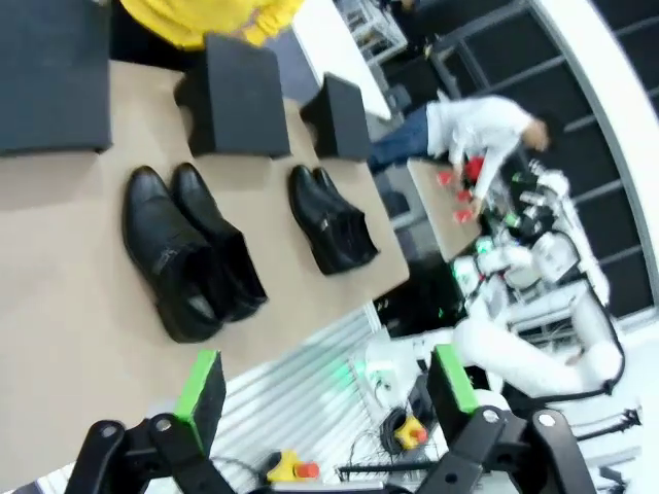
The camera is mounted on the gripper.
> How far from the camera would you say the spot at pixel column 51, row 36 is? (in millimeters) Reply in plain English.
Looking through the camera, the spot at pixel column 51, row 36 is about 334 mm away.
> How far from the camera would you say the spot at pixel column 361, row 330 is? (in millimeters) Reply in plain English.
Looking through the camera, the spot at pixel column 361, row 330 is about 1110 mm away.
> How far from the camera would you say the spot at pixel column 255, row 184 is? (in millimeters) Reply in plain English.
Looking through the camera, the spot at pixel column 255, row 184 is about 743 mm away.
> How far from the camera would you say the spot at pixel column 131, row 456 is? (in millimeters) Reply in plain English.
Looking through the camera, the spot at pixel column 131, row 456 is about 86 mm away.
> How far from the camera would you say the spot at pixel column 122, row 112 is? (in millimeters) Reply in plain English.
Looking through the camera, the spot at pixel column 122, row 112 is about 525 mm away.
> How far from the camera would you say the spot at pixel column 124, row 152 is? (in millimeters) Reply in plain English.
Looking through the camera, the spot at pixel column 124, row 152 is about 511 mm away.
